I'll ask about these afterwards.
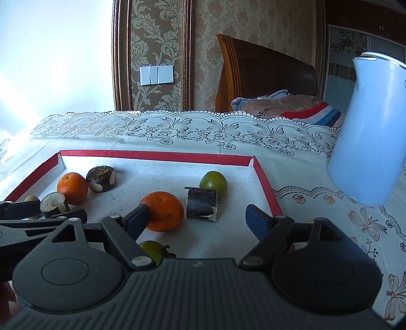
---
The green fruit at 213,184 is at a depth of 0.205m.
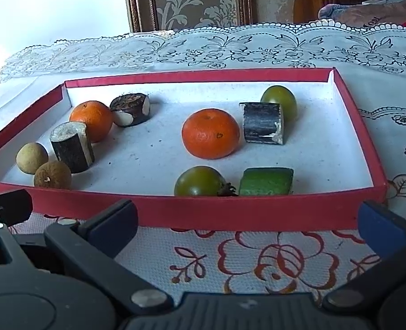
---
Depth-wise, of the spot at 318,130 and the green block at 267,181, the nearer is the green block at 267,181.
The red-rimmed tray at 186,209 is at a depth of 0.192m.
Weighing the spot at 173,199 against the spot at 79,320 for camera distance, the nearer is the spot at 79,320.
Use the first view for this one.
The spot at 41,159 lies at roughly 0.292m from the camera.
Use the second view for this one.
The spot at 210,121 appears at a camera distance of 0.254m.
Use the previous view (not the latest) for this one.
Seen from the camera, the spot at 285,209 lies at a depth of 0.208m.
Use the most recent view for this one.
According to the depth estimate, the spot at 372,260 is 0.167m from the camera.
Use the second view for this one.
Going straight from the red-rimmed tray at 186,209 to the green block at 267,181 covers 0.049m.
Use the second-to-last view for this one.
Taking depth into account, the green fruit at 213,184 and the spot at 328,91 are 3.520m apart.
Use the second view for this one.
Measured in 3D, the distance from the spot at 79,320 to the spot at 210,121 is 0.211m.
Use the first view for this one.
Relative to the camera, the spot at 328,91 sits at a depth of 2.572m.
